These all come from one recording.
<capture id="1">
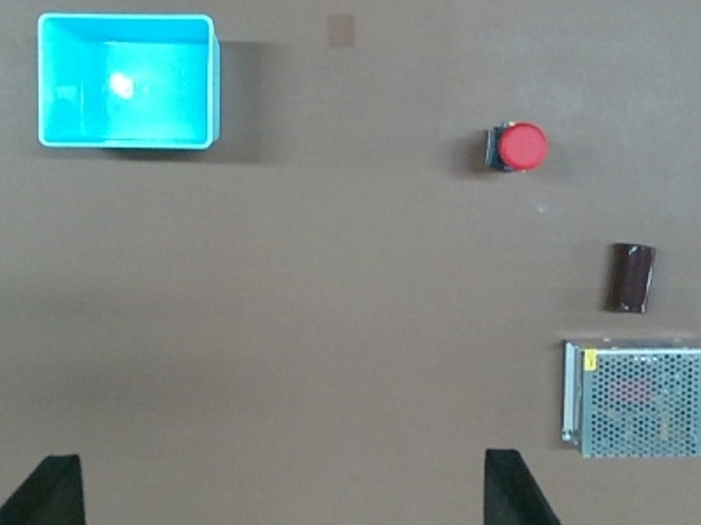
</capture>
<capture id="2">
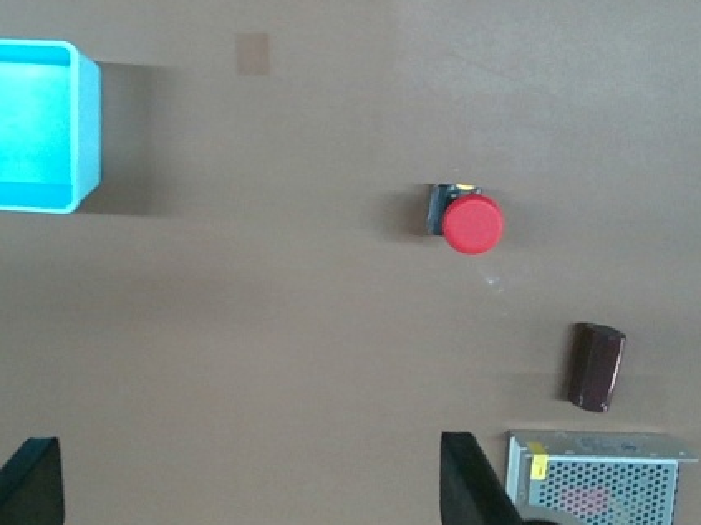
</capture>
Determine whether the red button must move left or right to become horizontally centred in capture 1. left
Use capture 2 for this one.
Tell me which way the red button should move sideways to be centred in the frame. left
